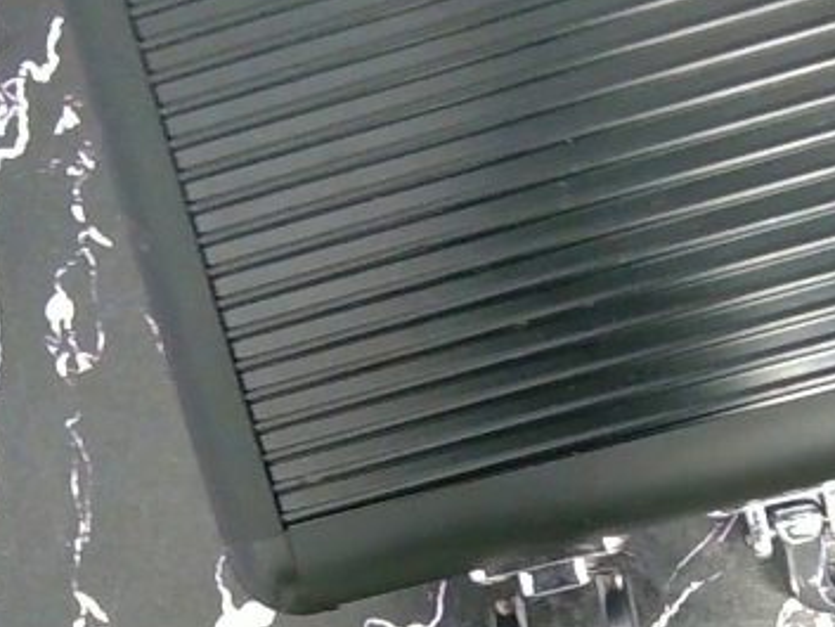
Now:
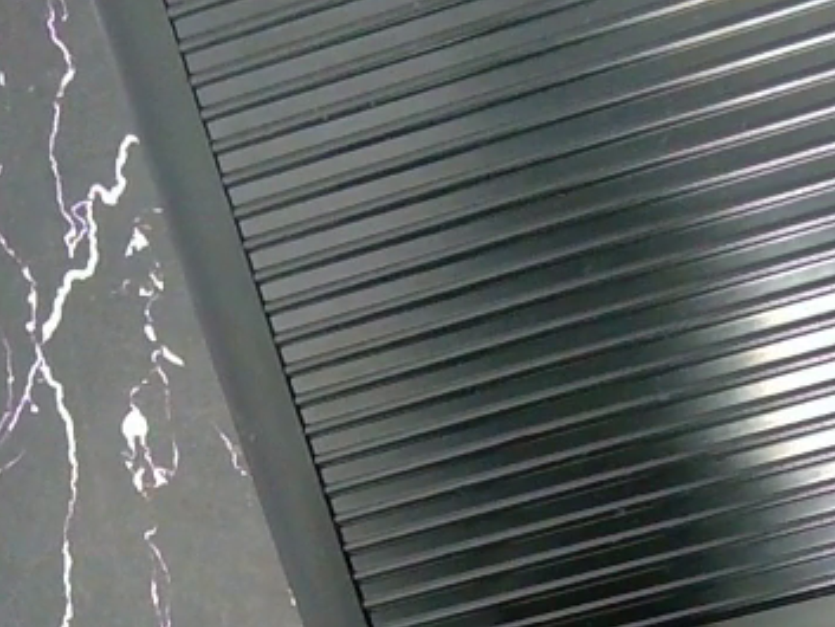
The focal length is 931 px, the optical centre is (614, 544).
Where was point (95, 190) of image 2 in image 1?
[27, 67]
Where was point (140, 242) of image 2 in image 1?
[71, 120]
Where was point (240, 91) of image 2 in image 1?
out of view
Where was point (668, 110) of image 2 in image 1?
out of view
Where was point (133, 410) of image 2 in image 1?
[59, 292]
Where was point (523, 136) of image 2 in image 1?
out of view
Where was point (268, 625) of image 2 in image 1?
[190, 518]
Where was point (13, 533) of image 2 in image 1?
out of view
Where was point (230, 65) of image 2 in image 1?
out of view
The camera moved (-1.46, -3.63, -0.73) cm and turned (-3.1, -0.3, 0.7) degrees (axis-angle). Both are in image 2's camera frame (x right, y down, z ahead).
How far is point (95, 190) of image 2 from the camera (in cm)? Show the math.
Match in image 1: (27, 67)
Lens distortion: too large to triangulate
Estimated depth ≈ 20.7 cm
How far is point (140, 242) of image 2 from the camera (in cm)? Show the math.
Match in image 1: (71, 120)
Lens distortion: too large to triangulate
Estimated depth ≈ 20.8 cm
